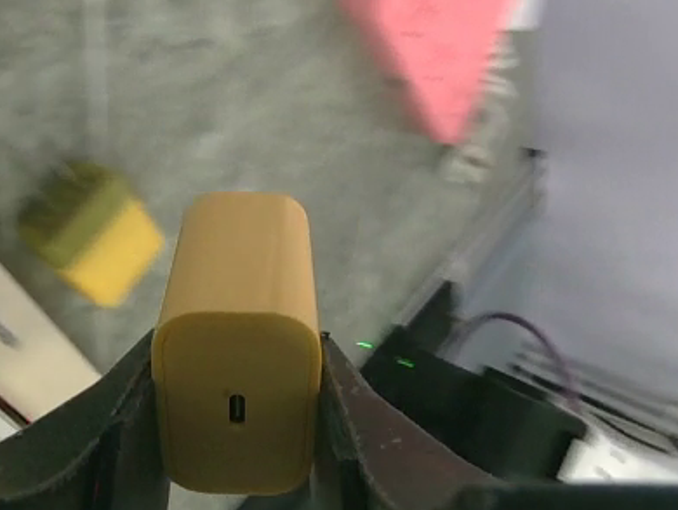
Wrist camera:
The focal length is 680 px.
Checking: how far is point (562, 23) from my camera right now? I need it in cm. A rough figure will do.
62 centimeters.

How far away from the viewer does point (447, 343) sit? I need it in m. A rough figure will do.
0.65 meters.

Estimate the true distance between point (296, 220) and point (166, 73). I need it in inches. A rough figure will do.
7 inches.

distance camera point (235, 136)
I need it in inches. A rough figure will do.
13 inches.

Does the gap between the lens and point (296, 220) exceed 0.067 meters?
Yes.

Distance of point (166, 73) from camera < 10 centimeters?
No.

